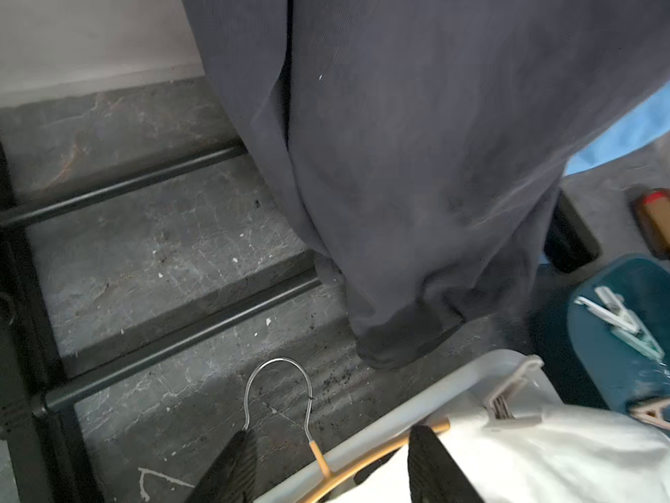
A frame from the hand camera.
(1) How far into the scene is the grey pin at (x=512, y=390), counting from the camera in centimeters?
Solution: 22.6 cm
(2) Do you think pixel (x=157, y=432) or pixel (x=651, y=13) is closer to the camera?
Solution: pixel (x=651, y=13)
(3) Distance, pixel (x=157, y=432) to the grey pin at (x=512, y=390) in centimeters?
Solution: 28.8 cm
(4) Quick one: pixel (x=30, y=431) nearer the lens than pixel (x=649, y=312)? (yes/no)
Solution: yes
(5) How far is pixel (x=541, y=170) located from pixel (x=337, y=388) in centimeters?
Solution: 24.6 cm
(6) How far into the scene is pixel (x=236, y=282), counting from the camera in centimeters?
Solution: 34.6 cm
